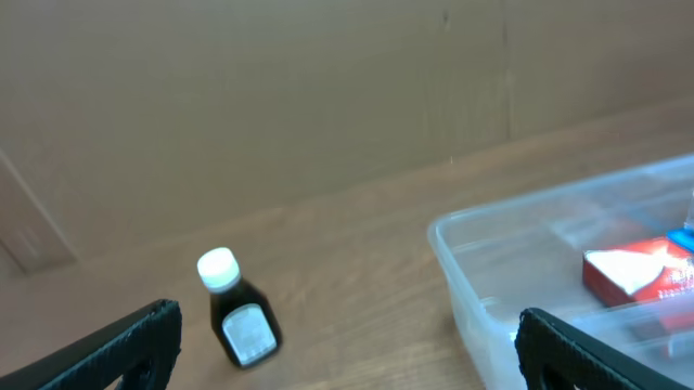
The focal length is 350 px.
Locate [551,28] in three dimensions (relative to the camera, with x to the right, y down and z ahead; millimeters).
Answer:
(336, -278, 577)

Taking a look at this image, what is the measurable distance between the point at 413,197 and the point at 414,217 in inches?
2.18

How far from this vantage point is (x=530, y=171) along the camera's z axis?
1.708 feet

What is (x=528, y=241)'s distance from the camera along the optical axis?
1.053ft

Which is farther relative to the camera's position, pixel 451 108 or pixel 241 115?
pixel 451 108

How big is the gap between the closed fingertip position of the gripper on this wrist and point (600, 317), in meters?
0.18

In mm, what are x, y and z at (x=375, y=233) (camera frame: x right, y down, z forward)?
(36, 50, 473)

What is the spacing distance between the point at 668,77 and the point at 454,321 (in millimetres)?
686

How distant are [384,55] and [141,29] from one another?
1.149ft

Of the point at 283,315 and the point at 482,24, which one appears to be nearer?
the point at 283,315

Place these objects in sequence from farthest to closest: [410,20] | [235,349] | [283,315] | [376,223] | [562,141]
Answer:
[562,141] → [410,20] → [376,223] → [283,315] → [235,349]

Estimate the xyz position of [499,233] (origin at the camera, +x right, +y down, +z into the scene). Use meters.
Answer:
(0.131, 0.032, 0.306)

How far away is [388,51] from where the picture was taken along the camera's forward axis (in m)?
0.55

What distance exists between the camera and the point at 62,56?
1.582 ft

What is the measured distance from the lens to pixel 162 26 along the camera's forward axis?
48.6 centimetres

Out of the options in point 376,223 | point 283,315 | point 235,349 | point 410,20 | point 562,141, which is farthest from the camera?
point 562,141

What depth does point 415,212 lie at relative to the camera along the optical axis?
49.5 cm

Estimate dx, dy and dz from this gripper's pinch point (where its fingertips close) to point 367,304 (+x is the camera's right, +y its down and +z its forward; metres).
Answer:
(0.020, 0.077, 0.265)

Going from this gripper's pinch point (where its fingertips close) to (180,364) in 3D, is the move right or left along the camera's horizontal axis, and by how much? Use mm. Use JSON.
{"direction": "left", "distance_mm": 166}

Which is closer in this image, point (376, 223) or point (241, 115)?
point (376, 223)

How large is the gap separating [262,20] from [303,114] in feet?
0.48

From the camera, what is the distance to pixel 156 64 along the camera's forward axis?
1.655 ft

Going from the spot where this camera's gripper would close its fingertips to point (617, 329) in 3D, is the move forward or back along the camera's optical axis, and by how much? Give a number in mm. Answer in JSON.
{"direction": "forward", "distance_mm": 111}

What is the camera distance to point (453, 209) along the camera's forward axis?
48.1 centimetres

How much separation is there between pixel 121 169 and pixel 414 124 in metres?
0.48

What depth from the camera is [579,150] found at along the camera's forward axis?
1.787 feet

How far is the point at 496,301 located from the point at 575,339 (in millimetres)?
274
